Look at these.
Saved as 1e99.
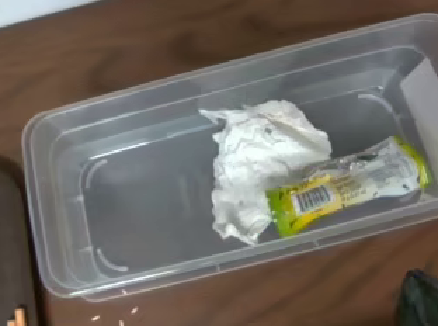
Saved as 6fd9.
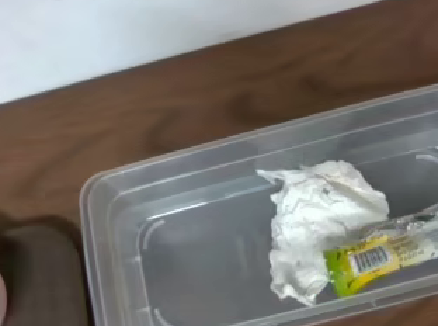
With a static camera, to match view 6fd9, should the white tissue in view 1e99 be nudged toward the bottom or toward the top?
toward the bottom
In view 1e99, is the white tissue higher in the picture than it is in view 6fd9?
yes
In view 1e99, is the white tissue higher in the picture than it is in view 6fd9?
yes
